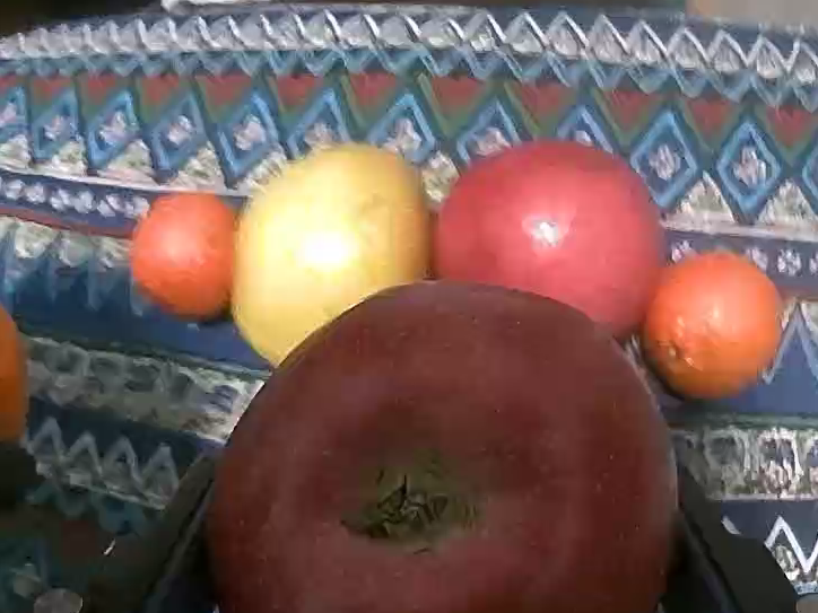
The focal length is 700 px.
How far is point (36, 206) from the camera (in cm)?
28.7
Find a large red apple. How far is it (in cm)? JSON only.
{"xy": [440, 533], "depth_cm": 7.0}
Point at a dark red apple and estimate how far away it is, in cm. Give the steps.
Location: (553, 218)
Endpoints: (451, 191), (662, 261)
Apparent size = √((662 − 451)² + (261 − 191)²) = 222 px
Actual size ≈ 6.7 cm
Distance = focal length × actual size ÷ apparent size = 700 × 6.7 ÷ 222 = 21.1 cm
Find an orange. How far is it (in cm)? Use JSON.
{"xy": [715, 309], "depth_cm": 20.0}
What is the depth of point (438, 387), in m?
0.077
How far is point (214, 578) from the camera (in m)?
0.087
